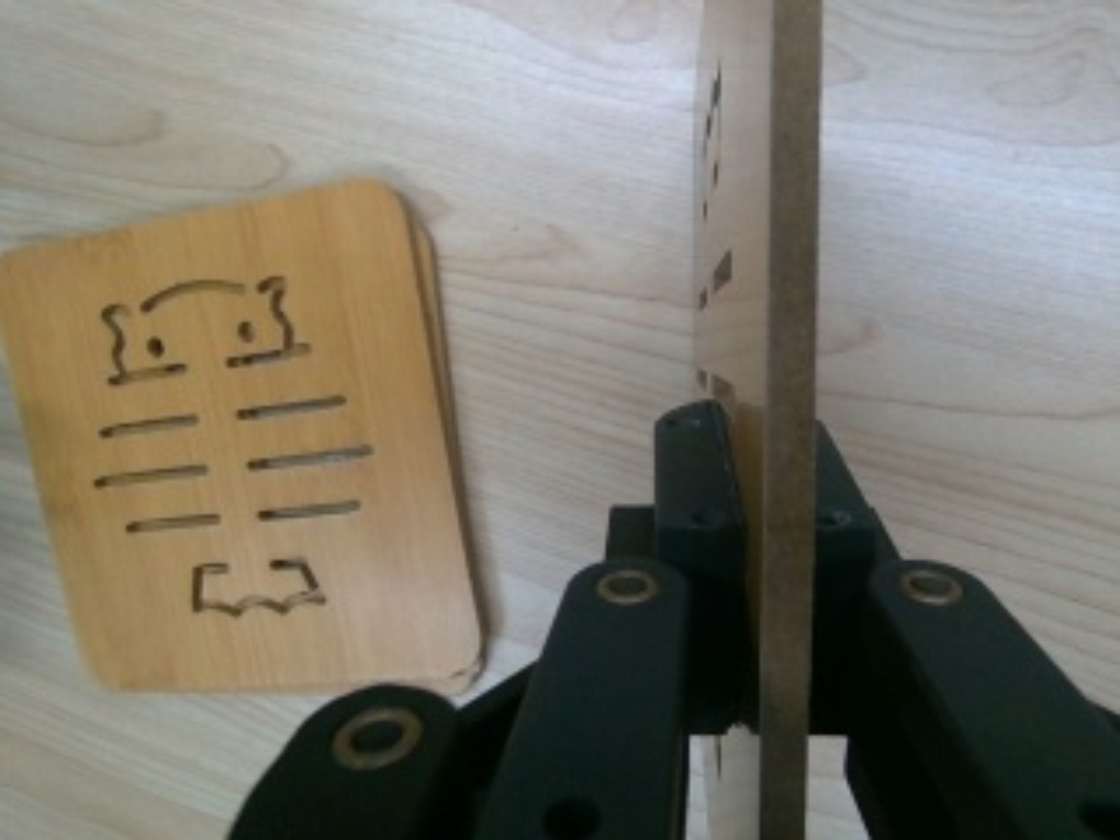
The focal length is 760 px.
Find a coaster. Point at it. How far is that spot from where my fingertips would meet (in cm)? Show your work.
Where the fingertips would meet: at (730, 463), depth ≈ 11.2 cm
Coaster: at (225, 344), depth ≈ 21.5 cm
Ahead = object depth − fingertip depth = 21.5 − 11.2 = 10.3 cm
Right of the fingertips ≈ -13.5 cm
Down from the fingertips ≈ -2.8 cm
Total distance = √(ahead² + right² + down²) = √(10.3² + (-13.5)² + (-2.8)²) = 17.2 cm
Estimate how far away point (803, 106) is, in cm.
6.3
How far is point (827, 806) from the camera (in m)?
0.21
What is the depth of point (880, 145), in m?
0.18
